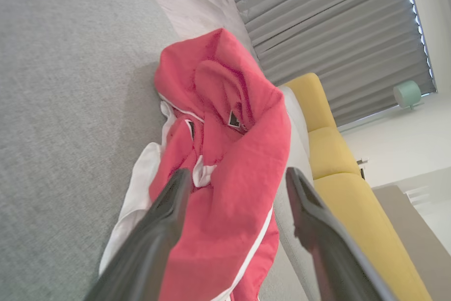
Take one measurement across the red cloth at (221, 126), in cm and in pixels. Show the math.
True size ≈ 20.6 cm
Endpoints: (213, 298), (226, 30)
Apparent size = √((226 - 213)² + (298 - 30)²) = 268 px
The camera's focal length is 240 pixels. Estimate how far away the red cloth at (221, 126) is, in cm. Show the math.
Depth = focal length · true size / apparent size = 240 · 20.6 / 268 = 18.4 cm
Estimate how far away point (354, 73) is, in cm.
318.7
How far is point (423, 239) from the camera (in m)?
1.259
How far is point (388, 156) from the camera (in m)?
2.141
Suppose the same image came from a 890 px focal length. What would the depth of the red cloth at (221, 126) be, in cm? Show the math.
Depth = focal length · true size / apparent size = 890 · 20.6 / 268 = 68.4 cm
